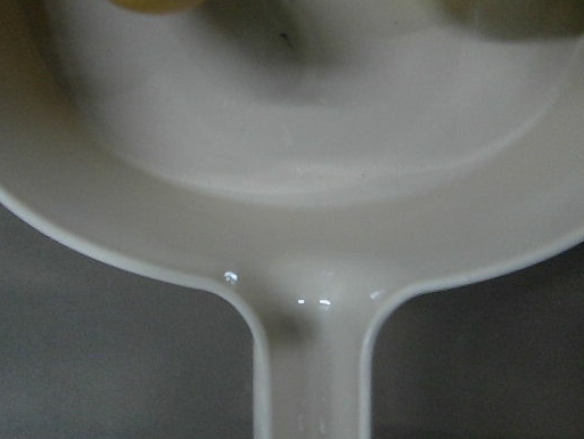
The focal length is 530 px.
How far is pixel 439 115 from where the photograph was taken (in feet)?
0.619

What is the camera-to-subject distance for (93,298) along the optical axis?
0.208m

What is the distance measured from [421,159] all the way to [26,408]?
0.191m

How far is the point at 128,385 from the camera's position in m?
0.219

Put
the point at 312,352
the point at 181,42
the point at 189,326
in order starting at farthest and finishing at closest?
the point at 189,326, the point at 181,42, the point at 312,352

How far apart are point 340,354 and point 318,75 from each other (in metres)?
0.094

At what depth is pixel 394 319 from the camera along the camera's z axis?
0.213 metres

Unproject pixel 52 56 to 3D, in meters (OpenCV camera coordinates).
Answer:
(-0.082, -0.056, 0.178)

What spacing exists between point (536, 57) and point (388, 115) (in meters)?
0.053

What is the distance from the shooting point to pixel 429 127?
19.0 cm

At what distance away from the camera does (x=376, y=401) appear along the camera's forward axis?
0.725 ft

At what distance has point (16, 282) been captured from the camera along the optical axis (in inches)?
8.12

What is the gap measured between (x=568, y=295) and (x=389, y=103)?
0.344ft

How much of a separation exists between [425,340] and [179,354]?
0.327ft

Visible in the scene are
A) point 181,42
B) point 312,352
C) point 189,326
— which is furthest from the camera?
point 189,326

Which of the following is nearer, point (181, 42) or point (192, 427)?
point (181, 42)

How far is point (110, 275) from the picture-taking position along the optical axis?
0.206 m

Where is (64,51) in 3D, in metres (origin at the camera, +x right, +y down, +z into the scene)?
(-0.078, -0.057, 0.177)

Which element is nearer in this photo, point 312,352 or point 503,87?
point 312,352

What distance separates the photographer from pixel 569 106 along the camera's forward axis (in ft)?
0.599

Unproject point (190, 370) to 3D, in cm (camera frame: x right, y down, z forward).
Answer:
(-4.2, 6.2, 21.7)

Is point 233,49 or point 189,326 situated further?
point 189,326

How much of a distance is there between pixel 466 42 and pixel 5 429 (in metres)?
0.240
